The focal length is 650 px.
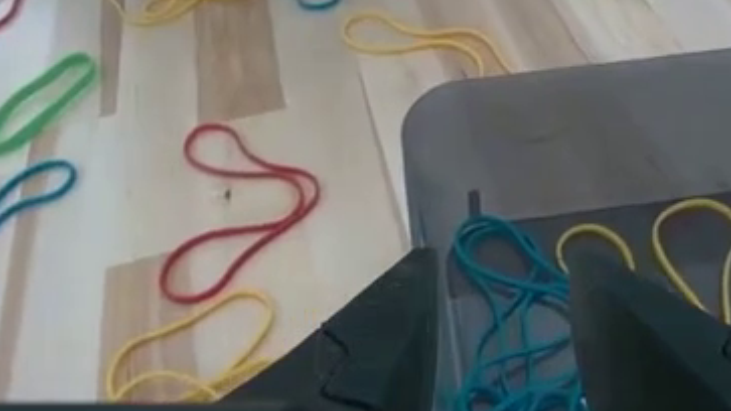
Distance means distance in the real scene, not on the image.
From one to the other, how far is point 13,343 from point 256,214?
111mm

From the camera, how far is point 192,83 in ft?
1.236

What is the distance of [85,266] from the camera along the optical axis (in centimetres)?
31.2

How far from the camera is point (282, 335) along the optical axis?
277 mm

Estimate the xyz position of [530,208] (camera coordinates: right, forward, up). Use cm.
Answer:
(7.3, 28.2, -0.1)

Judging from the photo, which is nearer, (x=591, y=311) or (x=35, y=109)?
(x=591, y=311)

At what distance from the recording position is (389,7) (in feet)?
1.291

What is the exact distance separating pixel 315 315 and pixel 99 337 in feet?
0.295

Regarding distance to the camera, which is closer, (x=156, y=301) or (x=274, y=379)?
(x=274, y=379)

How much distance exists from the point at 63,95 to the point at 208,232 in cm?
13.8

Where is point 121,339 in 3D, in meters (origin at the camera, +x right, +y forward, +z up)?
(-0.099, 0.287, -0.055)

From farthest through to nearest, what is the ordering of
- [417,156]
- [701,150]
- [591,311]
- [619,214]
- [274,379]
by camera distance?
[619,214] → [701,150] → [417,156] → [591,311] → [274,379]

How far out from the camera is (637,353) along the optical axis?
76mm

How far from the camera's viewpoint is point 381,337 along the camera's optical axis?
7.4 cm

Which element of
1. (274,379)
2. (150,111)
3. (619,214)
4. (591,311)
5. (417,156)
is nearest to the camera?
(274,379)

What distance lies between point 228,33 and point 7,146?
13.2 cm

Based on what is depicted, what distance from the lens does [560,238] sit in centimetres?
27.7

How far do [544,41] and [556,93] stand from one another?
0.139 metres

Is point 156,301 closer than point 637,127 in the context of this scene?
No

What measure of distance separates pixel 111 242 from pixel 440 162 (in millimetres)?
163

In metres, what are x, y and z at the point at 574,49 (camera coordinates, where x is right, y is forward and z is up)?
(0.117, 0.350, 0.087)

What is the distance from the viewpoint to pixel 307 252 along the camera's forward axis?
0.299 m

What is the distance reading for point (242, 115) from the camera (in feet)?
1.167
